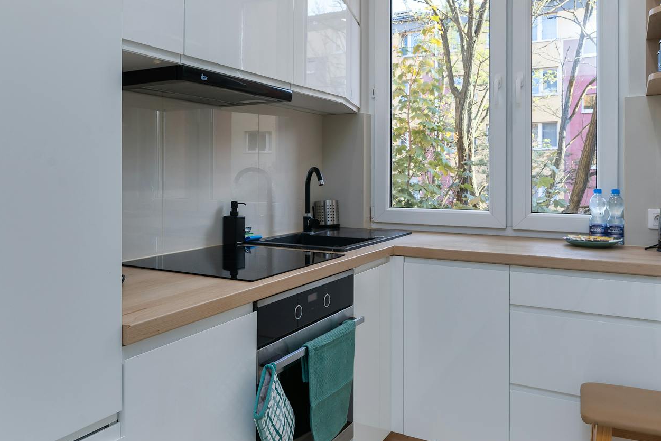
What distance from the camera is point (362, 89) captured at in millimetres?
3018

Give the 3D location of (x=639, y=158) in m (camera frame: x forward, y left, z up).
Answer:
(2.44, -1.30, 0.27)

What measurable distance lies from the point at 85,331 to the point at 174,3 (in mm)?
947

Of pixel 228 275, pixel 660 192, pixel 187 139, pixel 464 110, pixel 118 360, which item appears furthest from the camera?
pixel 464 110

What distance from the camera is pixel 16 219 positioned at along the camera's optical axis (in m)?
0.76

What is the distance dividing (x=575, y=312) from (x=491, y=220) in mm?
798

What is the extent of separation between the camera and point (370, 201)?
10.0ft

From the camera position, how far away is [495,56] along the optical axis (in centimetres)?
277

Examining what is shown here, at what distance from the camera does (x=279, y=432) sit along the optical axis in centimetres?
144

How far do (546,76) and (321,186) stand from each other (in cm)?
123

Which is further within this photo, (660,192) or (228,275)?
(660,192)

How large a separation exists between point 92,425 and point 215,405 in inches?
14.8

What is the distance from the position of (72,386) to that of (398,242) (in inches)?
68.7

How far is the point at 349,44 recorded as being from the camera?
2610 millimetres

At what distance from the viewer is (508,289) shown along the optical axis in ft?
7.16

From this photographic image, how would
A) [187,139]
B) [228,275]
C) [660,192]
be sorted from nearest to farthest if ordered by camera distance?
[228,275] < [187,139] < [660,192]

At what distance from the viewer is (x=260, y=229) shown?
2481mm

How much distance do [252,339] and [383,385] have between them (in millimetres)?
1063

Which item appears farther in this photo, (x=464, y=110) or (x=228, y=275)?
(x=464, y=110)

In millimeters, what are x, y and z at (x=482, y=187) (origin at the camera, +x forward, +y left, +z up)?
(2842, -758, 172)

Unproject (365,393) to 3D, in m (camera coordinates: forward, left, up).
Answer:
(2.11, -0.12, -0.65)

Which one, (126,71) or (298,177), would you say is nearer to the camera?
(126,71)

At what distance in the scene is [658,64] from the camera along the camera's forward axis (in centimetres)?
214
